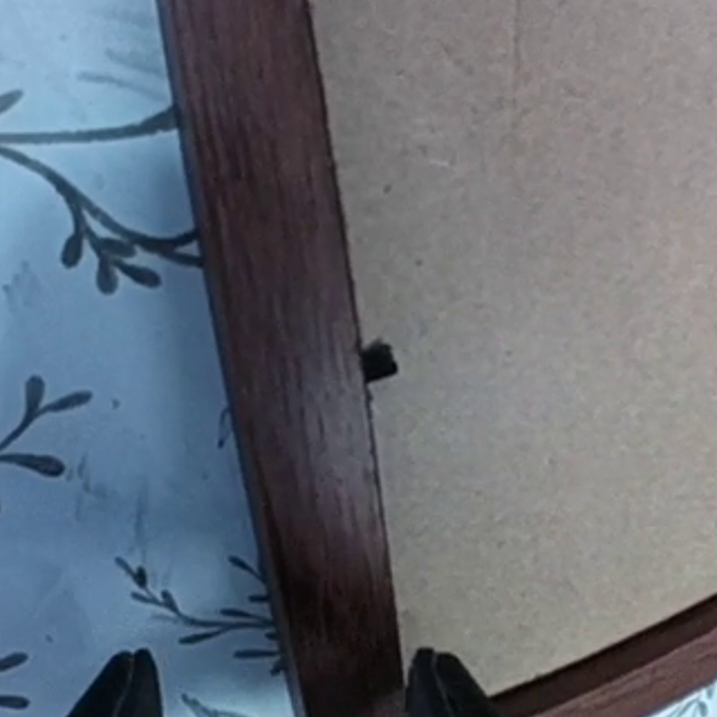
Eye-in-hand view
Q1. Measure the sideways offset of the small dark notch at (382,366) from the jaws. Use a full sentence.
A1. The off-center distance of the small dark notch at (382,366) from the gripper centerline is 13 mm right.

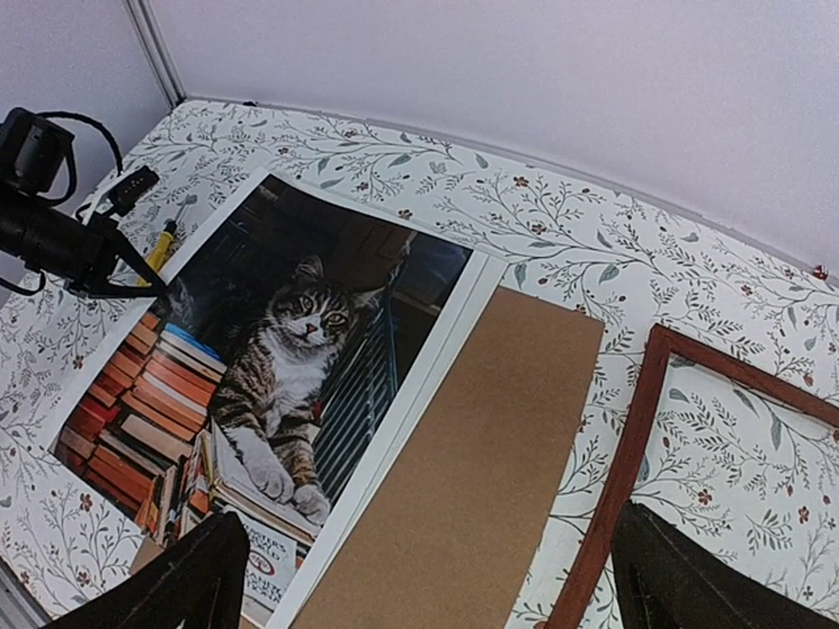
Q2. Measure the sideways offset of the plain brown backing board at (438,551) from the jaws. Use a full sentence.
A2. The off-center distance of the plain brown backing board from the gripper centerline is 12 mm right.

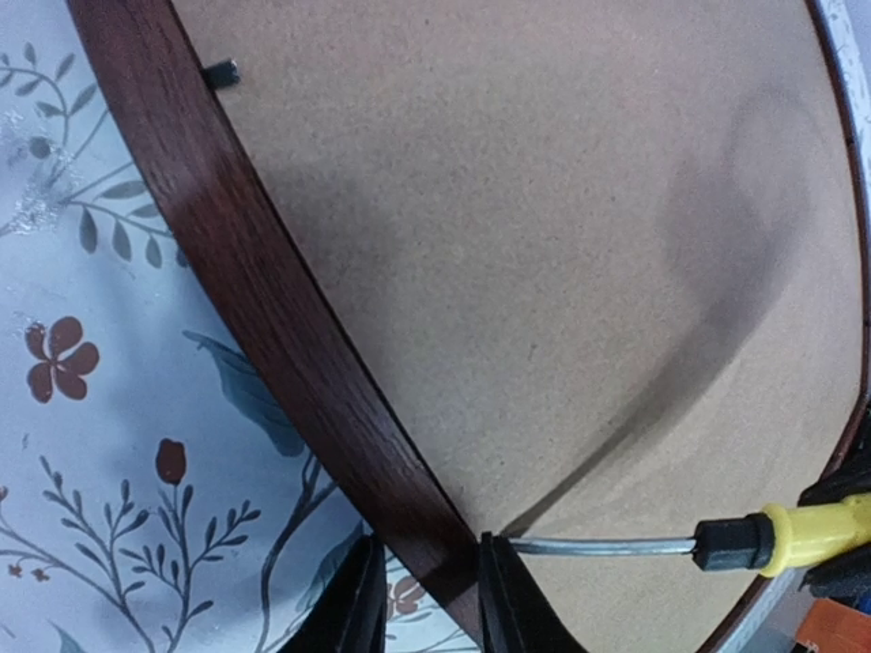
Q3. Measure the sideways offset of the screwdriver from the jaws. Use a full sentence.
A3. The off-center distance of the screwdriver from the gripper centerline is 81 mm right.

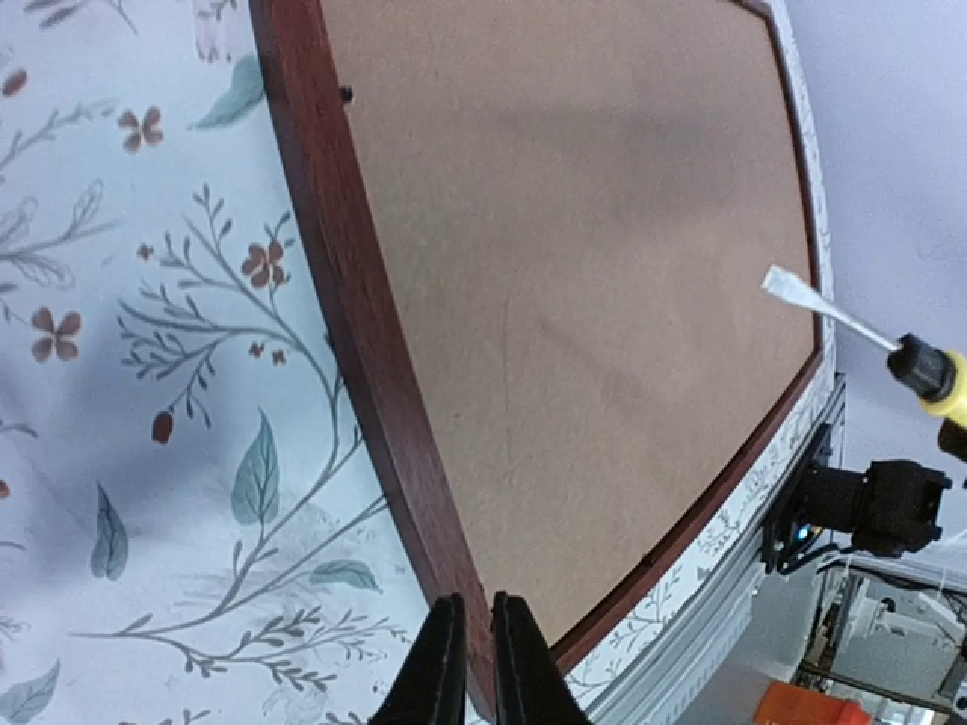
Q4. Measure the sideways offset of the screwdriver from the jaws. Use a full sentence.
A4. The off-center distance of the screwdriver from the gripper centerline is 115 mm right.

